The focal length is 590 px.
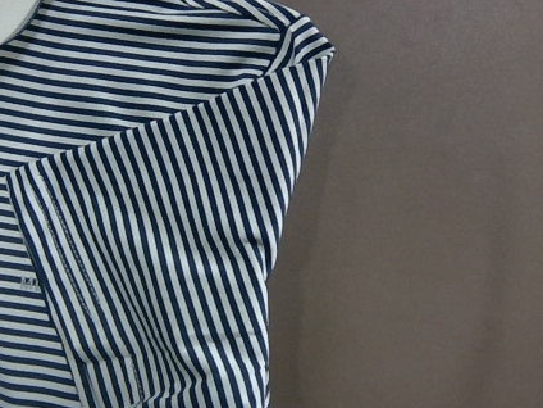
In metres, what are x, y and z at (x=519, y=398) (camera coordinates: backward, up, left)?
(-0.266, -0.086, -0.110)

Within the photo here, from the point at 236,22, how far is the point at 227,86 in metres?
0.031

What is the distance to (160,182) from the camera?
282 mm

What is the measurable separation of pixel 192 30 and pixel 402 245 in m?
0.144

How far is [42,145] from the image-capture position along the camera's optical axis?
29.0 centimetres

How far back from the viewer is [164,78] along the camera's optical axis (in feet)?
0.944

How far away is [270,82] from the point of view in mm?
274

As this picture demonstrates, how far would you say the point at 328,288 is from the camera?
10.91 inches

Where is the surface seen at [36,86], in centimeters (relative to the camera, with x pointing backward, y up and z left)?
(-29.3, 5.9, 11.7)

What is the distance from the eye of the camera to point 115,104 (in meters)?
0.289

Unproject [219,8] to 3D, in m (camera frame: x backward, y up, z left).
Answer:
(-0.284, 0.094, 0.025)

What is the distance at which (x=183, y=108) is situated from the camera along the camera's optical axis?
28.7 centimetres

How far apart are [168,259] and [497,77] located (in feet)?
0.574

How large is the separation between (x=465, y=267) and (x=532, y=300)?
0.032 metres

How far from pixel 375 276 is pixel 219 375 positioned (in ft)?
0.274

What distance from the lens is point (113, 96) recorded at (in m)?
0.289

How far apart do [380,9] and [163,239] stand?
152 mm

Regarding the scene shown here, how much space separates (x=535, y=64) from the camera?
0.277m
